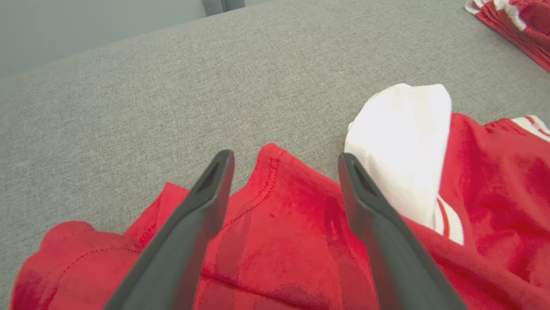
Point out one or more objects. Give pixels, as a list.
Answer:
- white band (401, 140)

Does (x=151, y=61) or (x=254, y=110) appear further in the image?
(x=151, y=61)

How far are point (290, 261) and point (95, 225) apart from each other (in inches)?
4.77

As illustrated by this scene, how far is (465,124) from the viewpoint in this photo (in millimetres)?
179

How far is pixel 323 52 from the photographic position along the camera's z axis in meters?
0.237

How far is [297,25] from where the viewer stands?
0.263m

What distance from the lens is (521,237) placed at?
13.7cm

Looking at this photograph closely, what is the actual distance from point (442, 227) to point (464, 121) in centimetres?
9.7

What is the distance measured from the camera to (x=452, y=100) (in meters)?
0.205

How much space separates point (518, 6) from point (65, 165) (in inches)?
15.76

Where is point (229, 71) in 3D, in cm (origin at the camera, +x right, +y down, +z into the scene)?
(-4.0, -7.3, 22.6)

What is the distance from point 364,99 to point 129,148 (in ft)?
0.599

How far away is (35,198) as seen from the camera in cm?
16.9

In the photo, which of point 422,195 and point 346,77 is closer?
point 422,195

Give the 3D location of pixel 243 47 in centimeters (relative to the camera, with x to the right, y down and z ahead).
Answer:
(-3.0, -10.3, 24.4)

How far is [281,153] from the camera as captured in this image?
0.170 m

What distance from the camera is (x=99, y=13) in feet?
1.504
